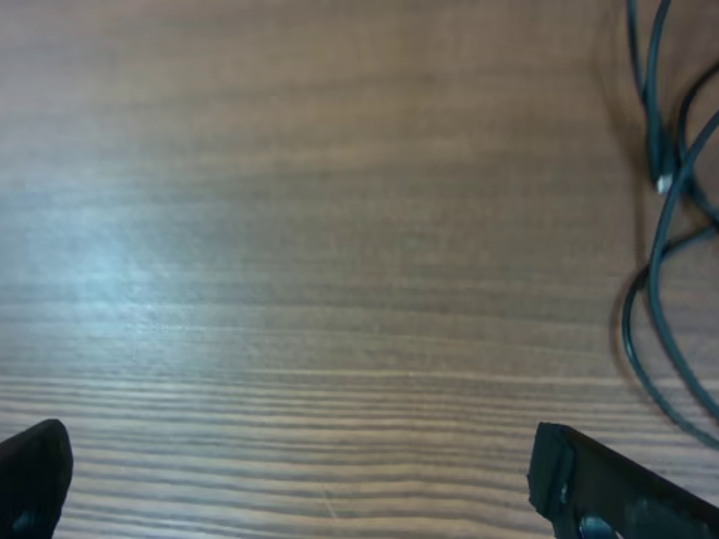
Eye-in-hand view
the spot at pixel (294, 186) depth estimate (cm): 28.7
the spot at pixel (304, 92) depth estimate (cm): 29.9
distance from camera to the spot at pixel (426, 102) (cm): 28.8
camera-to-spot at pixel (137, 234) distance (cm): 29.4
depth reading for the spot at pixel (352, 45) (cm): 30.1
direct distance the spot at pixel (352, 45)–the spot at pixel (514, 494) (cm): 26.7
